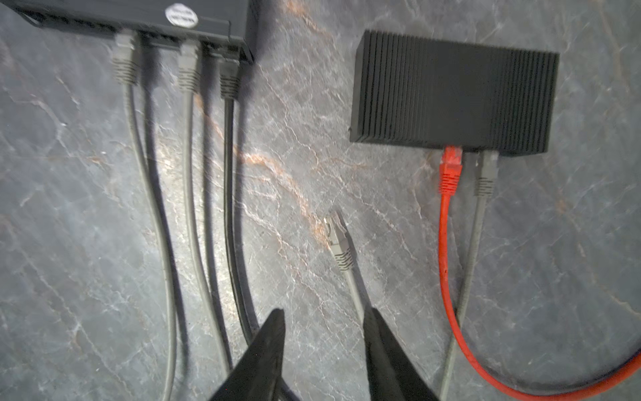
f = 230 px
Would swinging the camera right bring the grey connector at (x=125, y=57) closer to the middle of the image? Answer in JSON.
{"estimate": "no"}
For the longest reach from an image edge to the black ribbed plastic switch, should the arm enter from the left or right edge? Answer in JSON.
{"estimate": "left"}
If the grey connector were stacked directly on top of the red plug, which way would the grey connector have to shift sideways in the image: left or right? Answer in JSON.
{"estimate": "right"}
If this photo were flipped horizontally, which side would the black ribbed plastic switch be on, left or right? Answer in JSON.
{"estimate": "left"}
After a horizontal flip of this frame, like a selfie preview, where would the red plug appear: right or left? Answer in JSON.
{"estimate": "left"}
